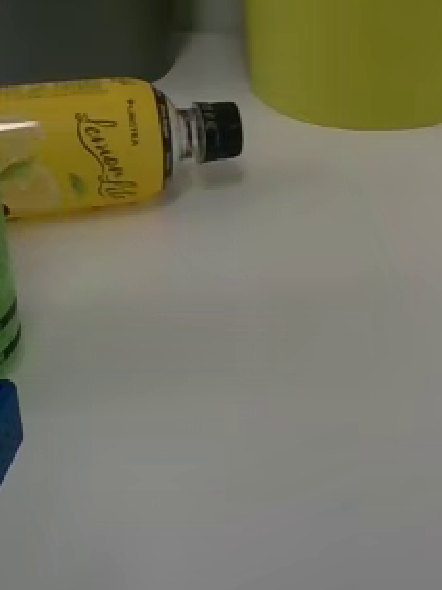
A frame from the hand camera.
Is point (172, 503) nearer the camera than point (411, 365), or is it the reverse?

Point (172, 503) is nearer the lens.

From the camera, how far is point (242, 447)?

The depth is 29.8 centimeters.

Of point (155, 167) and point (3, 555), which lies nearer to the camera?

The closer one is point (3, 555).

